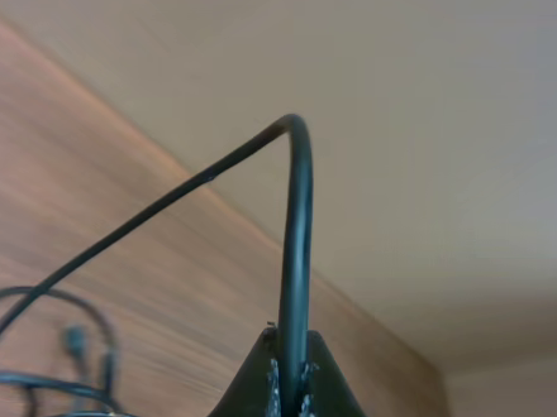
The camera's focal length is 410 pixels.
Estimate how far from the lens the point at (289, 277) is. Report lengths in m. 0.084 m
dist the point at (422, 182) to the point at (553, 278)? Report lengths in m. 0.385 m
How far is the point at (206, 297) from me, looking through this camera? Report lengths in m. 0.541 m
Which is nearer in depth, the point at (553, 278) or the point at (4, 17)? the point at (4, 17)
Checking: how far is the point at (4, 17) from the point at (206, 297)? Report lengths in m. 0.398 m
